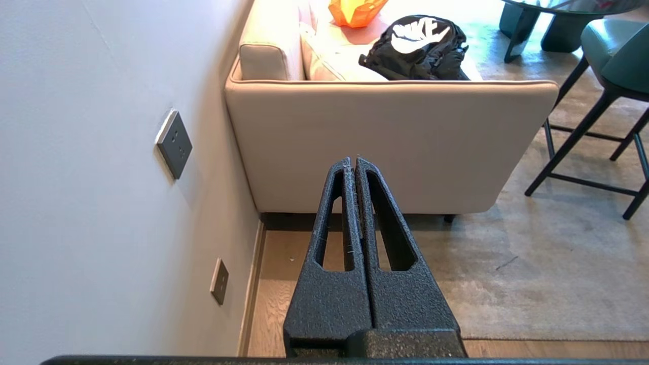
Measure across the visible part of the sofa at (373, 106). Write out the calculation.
True span ≈ 82.2 cm
Edge pixels: (226, 105), (551, 108)
Span in pixels = √((551 - 226)² + (108 - 105)²) = 325 px
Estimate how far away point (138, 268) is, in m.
0.459
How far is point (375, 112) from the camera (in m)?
0.848
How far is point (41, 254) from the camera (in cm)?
30.1
